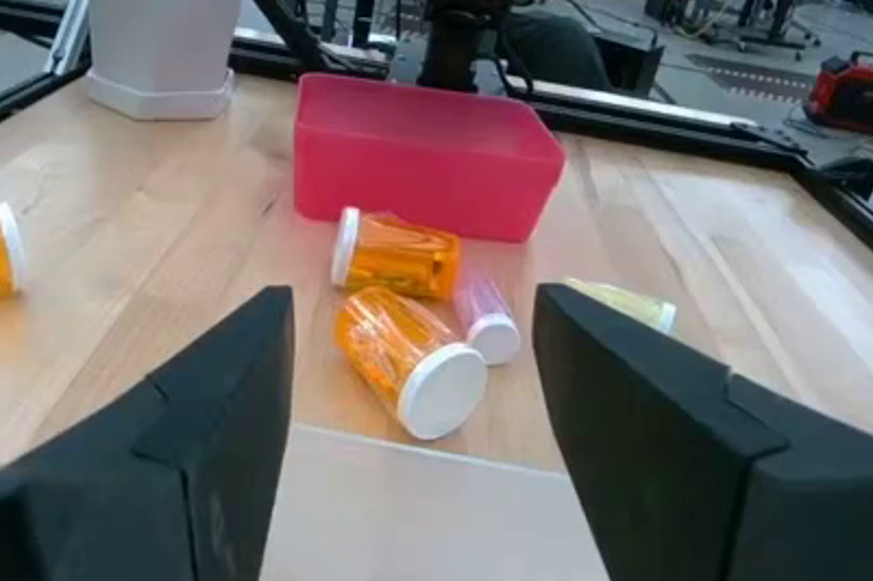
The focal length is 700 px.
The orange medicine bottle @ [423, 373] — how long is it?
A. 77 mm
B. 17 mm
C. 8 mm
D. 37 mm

A

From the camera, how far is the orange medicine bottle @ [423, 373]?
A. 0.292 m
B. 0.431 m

A

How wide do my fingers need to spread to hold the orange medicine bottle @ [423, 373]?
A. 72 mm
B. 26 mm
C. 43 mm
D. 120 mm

C

